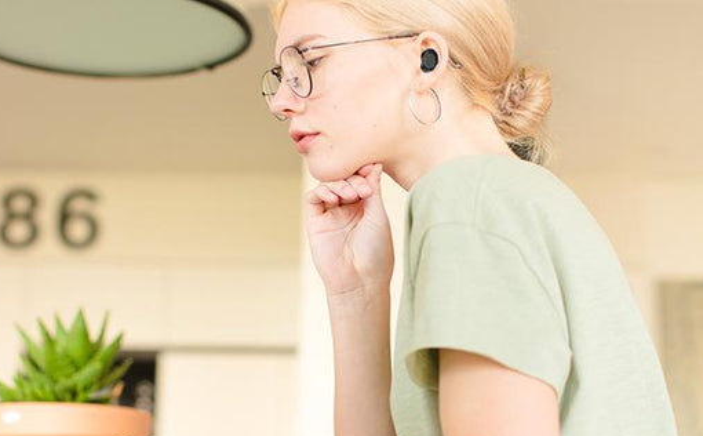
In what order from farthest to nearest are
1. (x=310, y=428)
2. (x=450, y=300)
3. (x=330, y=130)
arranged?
(x=310, y=428)
(x=330, y=130)
(x=450, y=300)

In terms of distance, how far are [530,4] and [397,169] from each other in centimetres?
331

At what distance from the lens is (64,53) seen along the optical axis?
2486mm

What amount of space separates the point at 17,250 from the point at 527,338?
5906 mm

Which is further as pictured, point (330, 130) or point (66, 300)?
point (66, 300)

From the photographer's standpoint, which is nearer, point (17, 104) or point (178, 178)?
point (17, 104)

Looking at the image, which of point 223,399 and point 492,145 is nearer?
point 492,145

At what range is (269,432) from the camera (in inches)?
245

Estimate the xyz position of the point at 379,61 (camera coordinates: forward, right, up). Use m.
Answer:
(1.09, 0.02, 0.13)

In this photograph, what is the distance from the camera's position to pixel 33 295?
6382 millimetres

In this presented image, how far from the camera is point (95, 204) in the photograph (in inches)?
256

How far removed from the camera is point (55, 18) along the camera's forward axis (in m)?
2.29

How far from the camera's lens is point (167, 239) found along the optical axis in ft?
21.2

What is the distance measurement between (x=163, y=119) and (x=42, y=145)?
79cm

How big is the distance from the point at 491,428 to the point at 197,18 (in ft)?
5.27

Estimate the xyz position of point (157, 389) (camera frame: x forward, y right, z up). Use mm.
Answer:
(6290, -969, -859)

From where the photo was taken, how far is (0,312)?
635 centimetres

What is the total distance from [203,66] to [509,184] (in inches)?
68.2

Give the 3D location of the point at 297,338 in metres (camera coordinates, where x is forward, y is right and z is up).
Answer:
(6.27, -0.27, -0.60)

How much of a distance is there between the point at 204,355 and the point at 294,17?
5.34 meters

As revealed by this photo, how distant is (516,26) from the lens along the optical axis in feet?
3.92

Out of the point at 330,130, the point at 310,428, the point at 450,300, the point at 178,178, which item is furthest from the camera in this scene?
the point at 178,178

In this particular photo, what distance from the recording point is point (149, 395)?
6.33m
